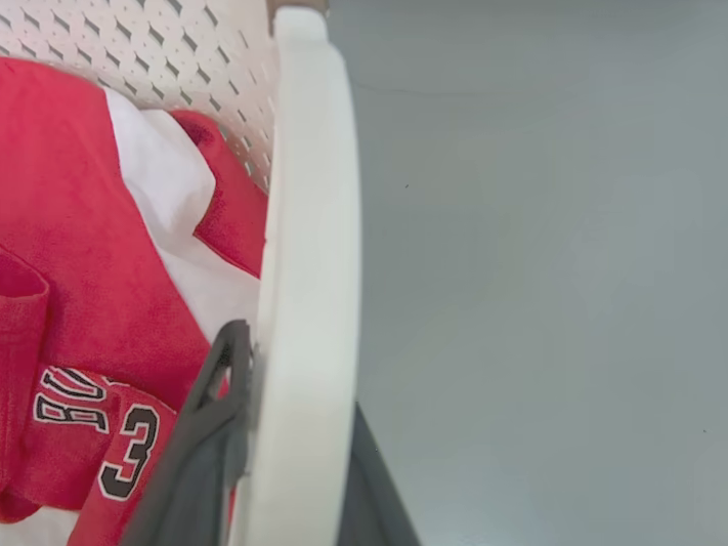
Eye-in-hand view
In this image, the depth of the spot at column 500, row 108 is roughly 9 inches.
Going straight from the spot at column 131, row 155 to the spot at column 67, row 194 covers 1 inch.
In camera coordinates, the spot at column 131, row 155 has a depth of 6 inches.
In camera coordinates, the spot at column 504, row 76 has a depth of 9 inches.
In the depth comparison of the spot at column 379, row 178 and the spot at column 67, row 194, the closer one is the spot at column 67, row 194.
